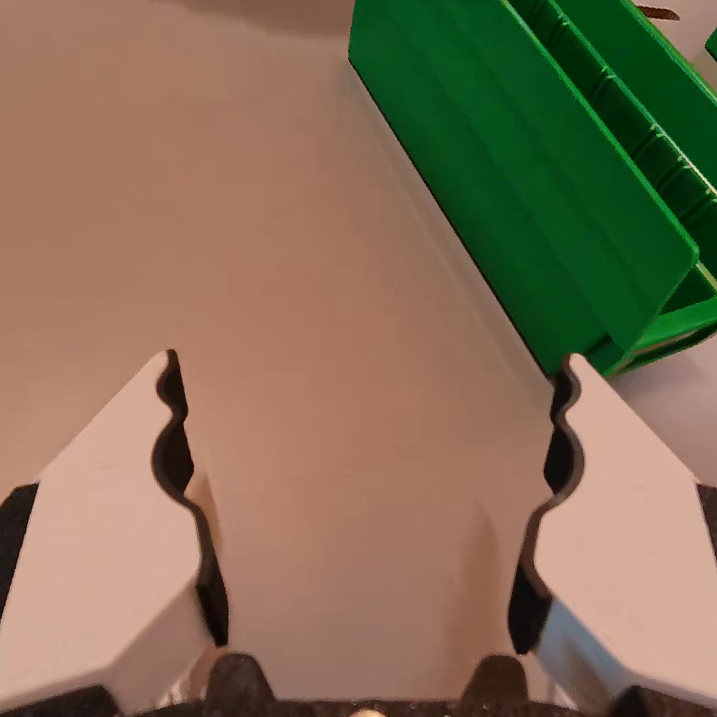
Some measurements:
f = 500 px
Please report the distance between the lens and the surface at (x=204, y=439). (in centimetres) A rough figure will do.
approx. 20 cm

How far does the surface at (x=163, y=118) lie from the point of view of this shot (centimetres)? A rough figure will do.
approx. 29 cm

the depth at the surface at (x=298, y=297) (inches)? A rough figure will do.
approx. 10 in

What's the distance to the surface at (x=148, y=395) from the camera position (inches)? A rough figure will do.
approx. 4 in

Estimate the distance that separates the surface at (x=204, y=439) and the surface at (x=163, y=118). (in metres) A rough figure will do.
approx. 0.19 m

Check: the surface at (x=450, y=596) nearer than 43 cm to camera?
yep

